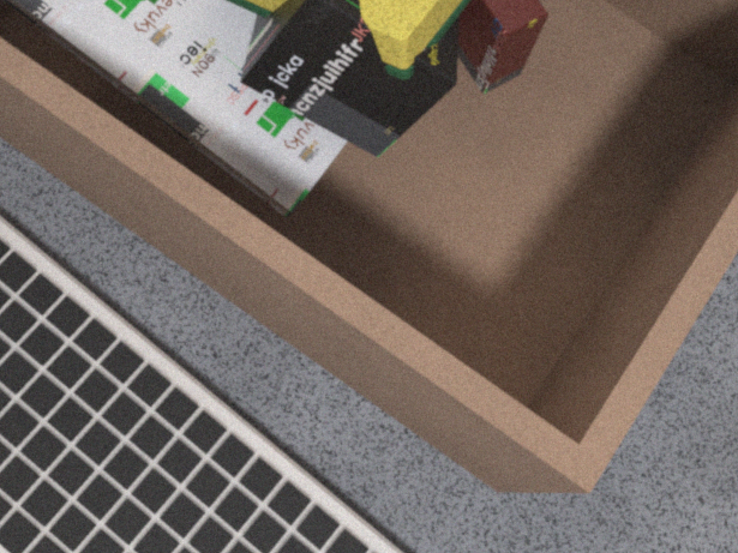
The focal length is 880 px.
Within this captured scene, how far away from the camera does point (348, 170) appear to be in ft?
1.67

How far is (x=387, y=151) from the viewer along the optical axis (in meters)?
0.51

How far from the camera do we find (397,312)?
0.49m

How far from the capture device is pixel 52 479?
0.45 m

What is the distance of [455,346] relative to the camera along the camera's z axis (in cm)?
48.6

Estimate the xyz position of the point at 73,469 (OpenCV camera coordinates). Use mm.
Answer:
(-149, 97, 447)

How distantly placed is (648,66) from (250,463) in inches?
13.15

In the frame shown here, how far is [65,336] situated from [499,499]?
9.70 inches

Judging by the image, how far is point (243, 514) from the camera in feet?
1.46

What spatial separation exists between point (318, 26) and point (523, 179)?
18.3cm

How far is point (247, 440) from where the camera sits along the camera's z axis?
0.46 metres

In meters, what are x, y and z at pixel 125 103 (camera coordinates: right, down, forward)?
(-0.140, -0.100, 0.510)

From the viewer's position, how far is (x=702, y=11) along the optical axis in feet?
1.63

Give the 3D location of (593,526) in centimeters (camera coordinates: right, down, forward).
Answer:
(12.1, 13.5, 47.0)

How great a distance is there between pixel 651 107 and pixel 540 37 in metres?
0.08

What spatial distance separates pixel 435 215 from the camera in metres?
0.50
